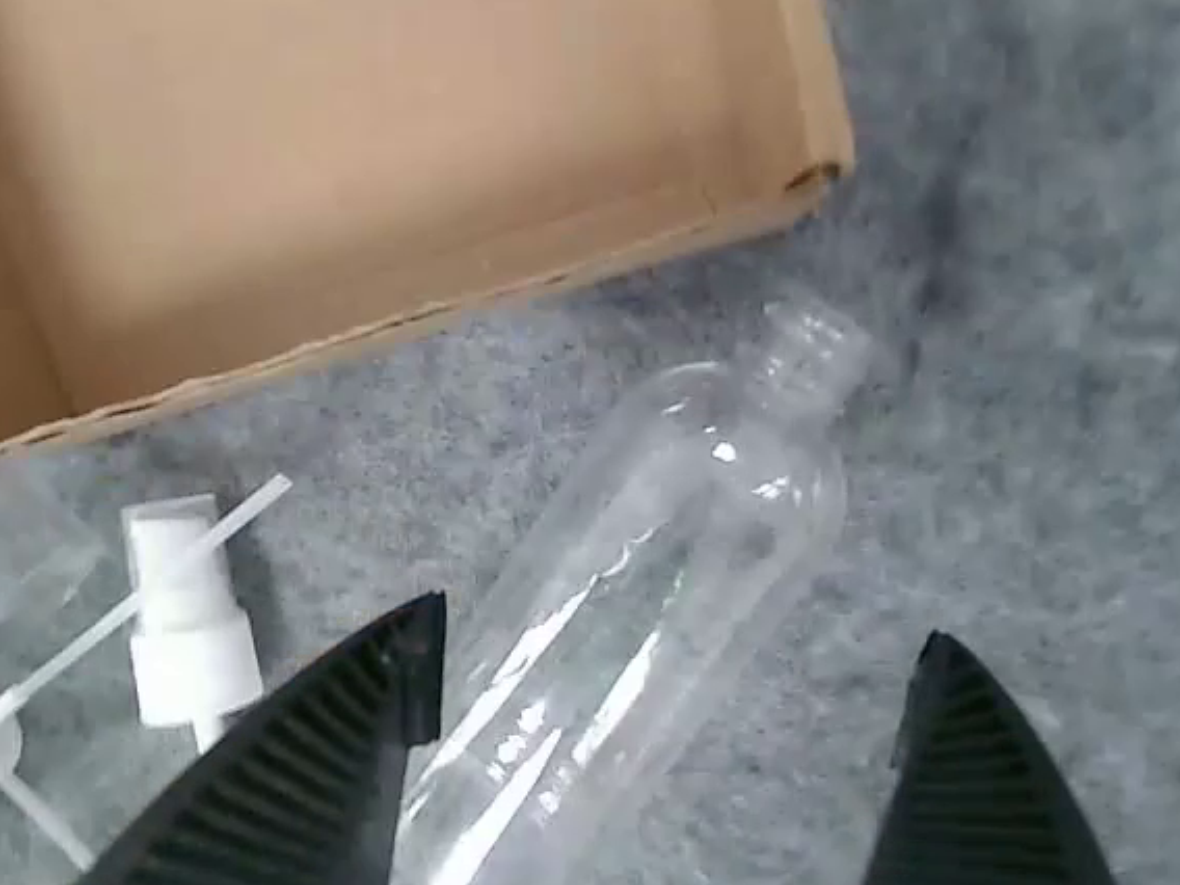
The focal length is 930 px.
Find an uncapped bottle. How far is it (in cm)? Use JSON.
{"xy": [653, 580], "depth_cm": 17.8}
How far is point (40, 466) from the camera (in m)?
0.199
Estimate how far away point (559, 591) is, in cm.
18.2
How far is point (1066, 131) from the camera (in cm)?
15.3
